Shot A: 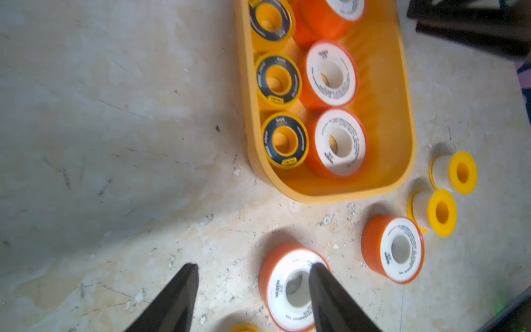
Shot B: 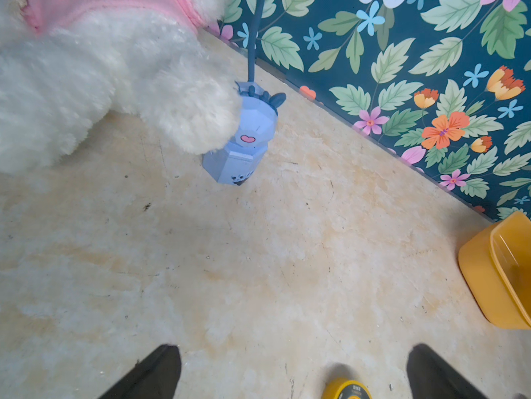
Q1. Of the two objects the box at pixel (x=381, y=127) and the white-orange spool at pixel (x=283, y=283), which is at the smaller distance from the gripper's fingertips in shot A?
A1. the white-orange spool

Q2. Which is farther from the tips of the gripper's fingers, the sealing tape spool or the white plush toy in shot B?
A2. the white plush toy

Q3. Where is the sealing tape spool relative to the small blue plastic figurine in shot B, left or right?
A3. right

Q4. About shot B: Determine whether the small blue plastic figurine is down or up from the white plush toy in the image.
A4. down

